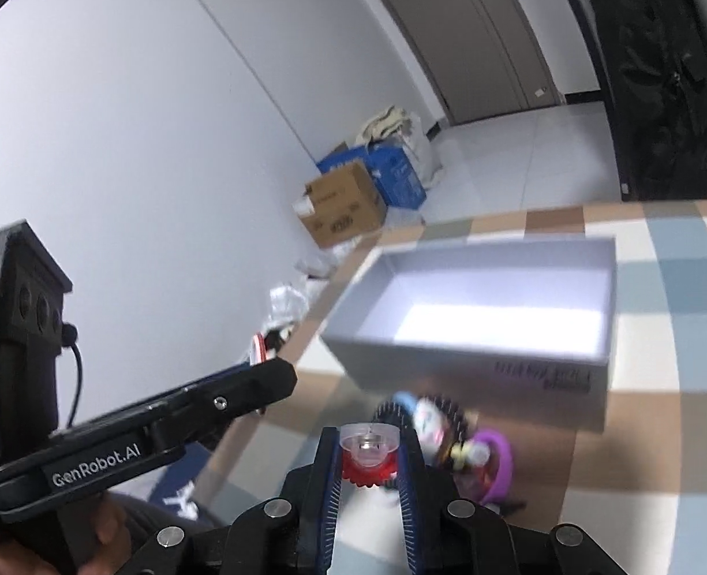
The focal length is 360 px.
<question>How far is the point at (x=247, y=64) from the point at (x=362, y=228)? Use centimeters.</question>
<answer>85.5 cm</answer>
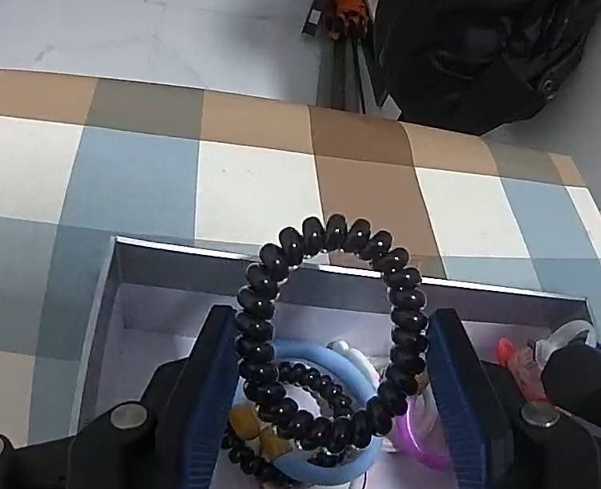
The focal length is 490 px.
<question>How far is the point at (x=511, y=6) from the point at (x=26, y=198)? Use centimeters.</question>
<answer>42.1 cm</answer>
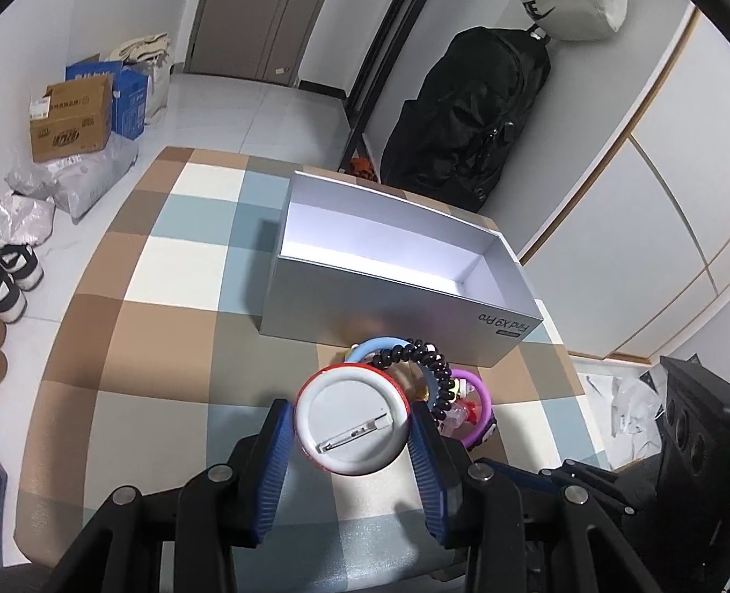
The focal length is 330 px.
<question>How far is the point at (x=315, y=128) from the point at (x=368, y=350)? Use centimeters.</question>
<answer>172.9 cm</answer>
